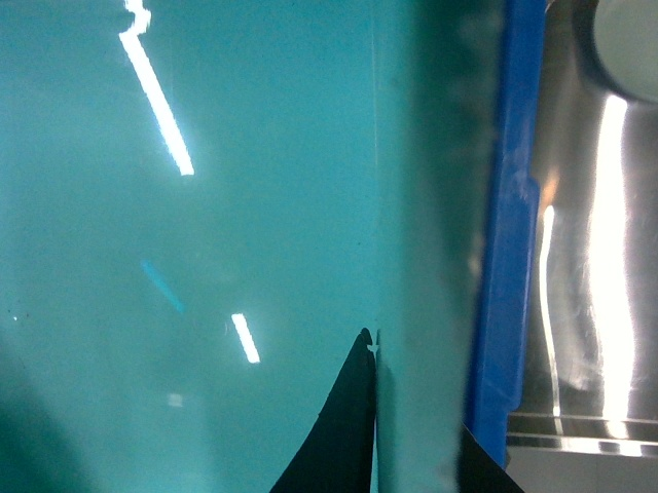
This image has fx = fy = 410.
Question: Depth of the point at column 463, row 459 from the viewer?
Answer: 6.8cm

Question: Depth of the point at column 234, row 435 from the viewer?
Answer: 15.8cm

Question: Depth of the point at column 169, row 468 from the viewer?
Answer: 16.5cm

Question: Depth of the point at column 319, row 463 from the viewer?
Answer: 6.2cm

